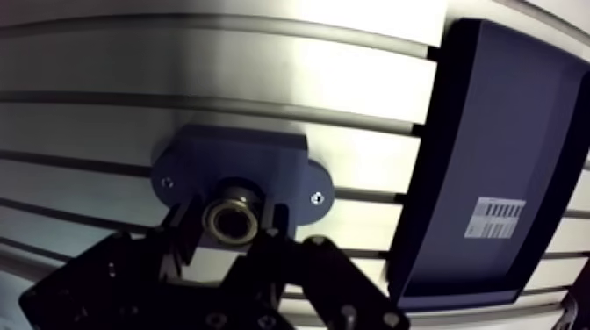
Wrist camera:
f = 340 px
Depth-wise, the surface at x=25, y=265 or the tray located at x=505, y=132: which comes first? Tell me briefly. the tray located at x=505, y=132
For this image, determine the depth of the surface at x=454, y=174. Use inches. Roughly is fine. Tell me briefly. I'd estimate 8 inches.
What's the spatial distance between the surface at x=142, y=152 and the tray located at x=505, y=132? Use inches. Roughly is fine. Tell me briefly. Roughly 10 inches in a straight line.
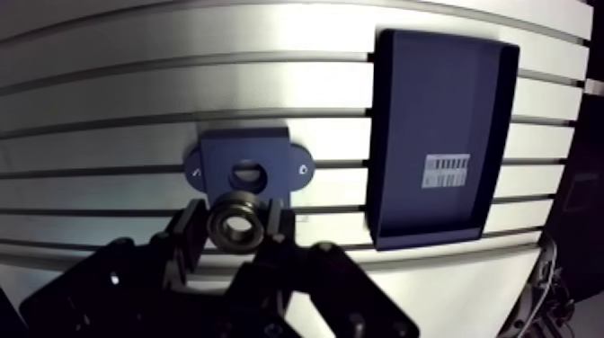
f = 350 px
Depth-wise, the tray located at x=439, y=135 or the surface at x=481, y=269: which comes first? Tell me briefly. the tray located at x=439, y=135
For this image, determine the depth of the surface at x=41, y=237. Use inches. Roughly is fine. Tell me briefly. I'd estimate 13 inches.
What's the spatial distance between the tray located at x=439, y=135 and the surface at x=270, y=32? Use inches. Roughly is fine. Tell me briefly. Roughly 7 inches in a straight line.
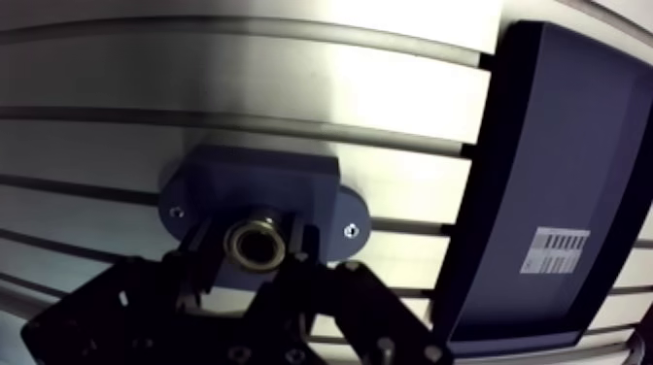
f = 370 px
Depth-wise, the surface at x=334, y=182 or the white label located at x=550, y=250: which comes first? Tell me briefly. the surface at x=334, y=182
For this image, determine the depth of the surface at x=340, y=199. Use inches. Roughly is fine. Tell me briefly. I'd estimate 8 inches.
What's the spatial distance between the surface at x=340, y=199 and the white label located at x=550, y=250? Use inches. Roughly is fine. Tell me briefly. Roughly 6 inches in a straight line.
